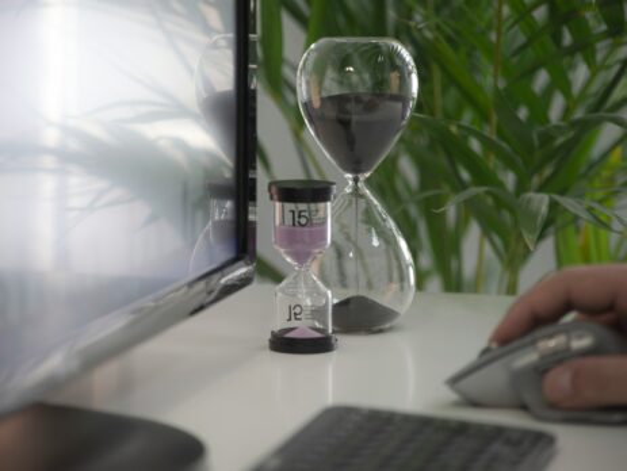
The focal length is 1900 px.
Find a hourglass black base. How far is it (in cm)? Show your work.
Location: (301, 343)
Endpoints: (268, 340), (336, 343)
Apparent size = √((336 - 268)² + (343 - 340)²) = 68 px
Actual size ≈ 3.8 cm
Depth = focal length · actual size / apparent size = 1900 · 3.8 / 68 = 106.2 cm
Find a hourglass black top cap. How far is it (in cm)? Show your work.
Location: (301, 191)
Endpoints: (268, 191), (335, 191)
Apparent size = 335 - 268 = 67 px
Actual size ≈ 3.7 cm
Depth = focal length · actual size / apparent size = 1900 · 3.7 / 67 = 104.9 cm
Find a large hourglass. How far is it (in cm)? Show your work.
Location: (356, 144)
Endpoints: (354, 38), (370, 330)
Apparent size = √((370 - 354)² + (330 - 38)²) = 292 px
Actual size ≈ 17.2 cm
Depth = focal length · actual size / apparent size = 1900 · 17.2 / 292 = 111.9 cm
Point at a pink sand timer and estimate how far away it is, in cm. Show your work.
Location: (299, 253)
Endpoints: (301, 180), (302, 352)
Apparent size = √((302 - 301)² + (352 - 180)²) = 172 px
Actual size ≈ 9.7 cm
Depth = focal length · actual size / apparent size = 1900 · 9.7 / 172 = 107.2 cm
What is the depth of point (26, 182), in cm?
85.3
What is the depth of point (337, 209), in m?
1.131
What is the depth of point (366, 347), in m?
1.090
